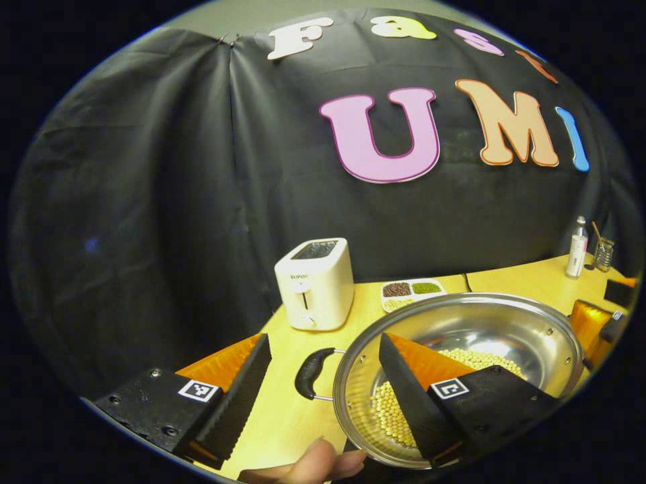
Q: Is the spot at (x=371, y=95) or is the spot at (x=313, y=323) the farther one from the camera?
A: The more distant is the spot at (x=371, y=95).
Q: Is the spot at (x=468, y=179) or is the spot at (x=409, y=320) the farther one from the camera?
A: The more distant is the spot at (x=468, y=179).
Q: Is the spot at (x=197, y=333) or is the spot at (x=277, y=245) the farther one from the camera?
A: The more distant is the spot at (x=277, y=245).
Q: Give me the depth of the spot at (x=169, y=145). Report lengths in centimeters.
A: It's roughly 39.8 cm from the lens.
